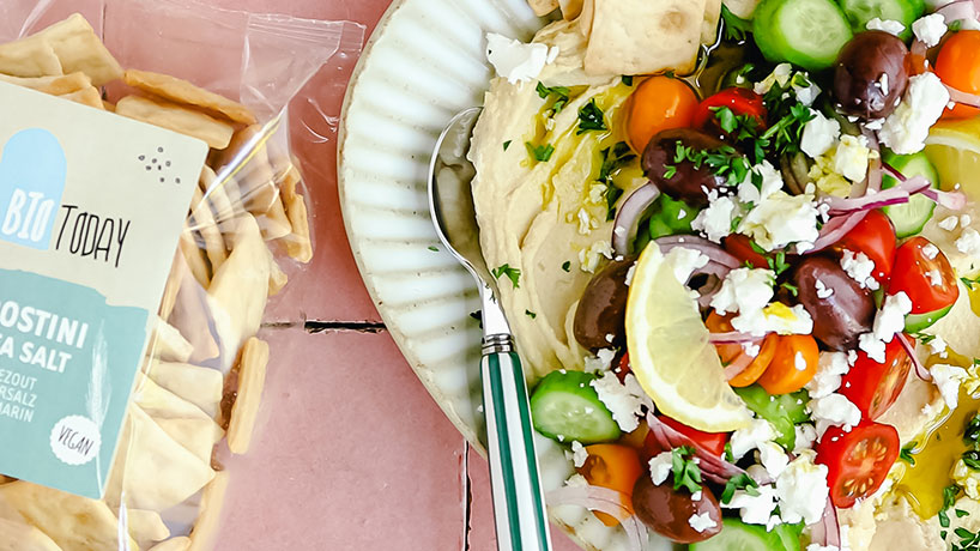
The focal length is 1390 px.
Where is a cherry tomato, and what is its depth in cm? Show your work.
Position in the image: (857, 460)
Edges: (830, 500), (884, 425)
Size in pixels = √((884 − 830)² + (500 − 425)²) = 92 px
True size ≈ 2.6 cm
Distance from the camera = focal length × true size ÷ size in pixels = 1390 × 2.6 ÷ 92 = 39.3 cm
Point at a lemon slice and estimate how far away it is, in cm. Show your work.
Position in the image: (677, 351)
Edges: (639, 260), (713, 430)
Size in pixels = √((713 − 639)² + (430 − 260)²) = 185 px
True size ≈ 5.3 cm
Distance from the camera = focal length × true size ÷ size in pixels = 1390 × 5.3 ÷ 185 = 39.8 cm
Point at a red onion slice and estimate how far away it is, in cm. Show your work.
Position in the image: (700, 247)
Edges: (658, 238), (740, 262)
Size in pixels = √((740 − 658)² + (262 − 238)²) = 85 px
True size ≈ 2.5 cm
Distance from the camera = focal length × true size ÷ size in pixels = 1390 × 2.5 ÷ 85 = 40.9 cm
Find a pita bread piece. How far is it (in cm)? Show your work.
Position in the image: (240, 290)
Edges: (225, 370), (252, 217)
Size in pixels = √((252 − 225)² + (370 − 217)²) = 155 px
True size ≈ 4.4 cm
Distance from the camera = focal length × true size ÷ size in pixels = 1390 × 4.4 ÷ 155 = 39.5 cm
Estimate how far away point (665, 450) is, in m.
0.400
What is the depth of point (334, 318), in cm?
44.8
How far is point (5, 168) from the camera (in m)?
0.372
